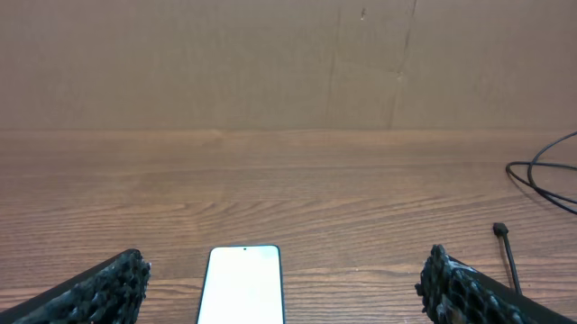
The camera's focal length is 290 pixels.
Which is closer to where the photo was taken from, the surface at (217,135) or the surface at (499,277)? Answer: It's the surface at (499,277).
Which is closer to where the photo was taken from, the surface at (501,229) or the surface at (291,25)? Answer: It's the surface at (501,229).
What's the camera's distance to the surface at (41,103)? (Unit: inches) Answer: Around 21.8 in.
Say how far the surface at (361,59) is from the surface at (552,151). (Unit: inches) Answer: I'd say 16.9 in.
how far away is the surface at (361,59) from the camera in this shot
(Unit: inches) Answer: It's about 23.0 in away.
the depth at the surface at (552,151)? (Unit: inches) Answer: Close to 23.1 in.
